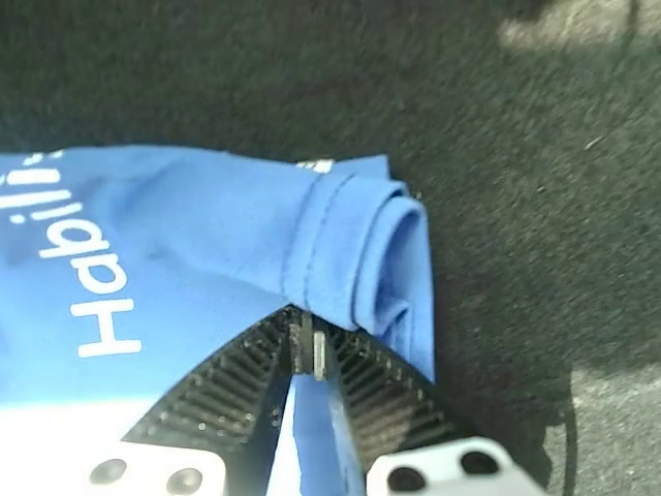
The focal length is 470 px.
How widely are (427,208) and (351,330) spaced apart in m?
0.051

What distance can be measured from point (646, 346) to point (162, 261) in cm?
15.7

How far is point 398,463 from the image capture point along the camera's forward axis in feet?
0.248

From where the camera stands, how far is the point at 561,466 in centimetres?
16.7

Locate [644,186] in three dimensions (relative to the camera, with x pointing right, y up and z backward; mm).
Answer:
(97, 17, -143)

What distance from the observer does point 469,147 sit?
144 mm

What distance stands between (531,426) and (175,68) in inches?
6.59

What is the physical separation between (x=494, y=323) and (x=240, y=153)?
0.100m

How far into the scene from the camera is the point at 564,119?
0.460 feet

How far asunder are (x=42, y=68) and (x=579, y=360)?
7.75 inches

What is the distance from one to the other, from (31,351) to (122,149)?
6.9 cm

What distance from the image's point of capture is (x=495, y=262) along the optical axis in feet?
0.498

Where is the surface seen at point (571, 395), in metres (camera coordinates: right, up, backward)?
(0.084, -0.052, -0.161)

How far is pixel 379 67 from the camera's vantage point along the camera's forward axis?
0.458ft

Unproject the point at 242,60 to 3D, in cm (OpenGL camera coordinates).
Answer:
(-2.5, 5.5, -14.2)

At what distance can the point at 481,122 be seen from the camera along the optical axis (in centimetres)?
14.2

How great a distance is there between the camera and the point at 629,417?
0.529ft

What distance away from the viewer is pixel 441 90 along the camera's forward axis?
0.140 m
